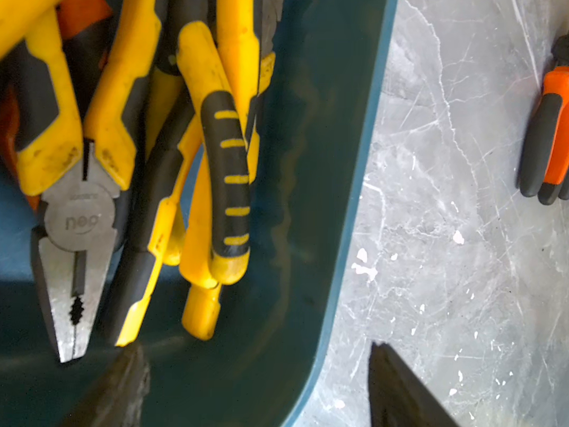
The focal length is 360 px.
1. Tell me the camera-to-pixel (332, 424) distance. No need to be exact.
~260 mm
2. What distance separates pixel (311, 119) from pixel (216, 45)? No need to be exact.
~49 mm
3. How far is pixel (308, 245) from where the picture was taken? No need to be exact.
~146 mm
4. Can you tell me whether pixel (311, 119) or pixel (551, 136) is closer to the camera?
Pixel (311, 119)
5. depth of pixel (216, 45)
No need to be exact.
~123 mm
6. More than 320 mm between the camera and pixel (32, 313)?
No
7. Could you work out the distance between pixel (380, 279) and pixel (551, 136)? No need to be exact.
~198 mm
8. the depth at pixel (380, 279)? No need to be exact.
~255 mm
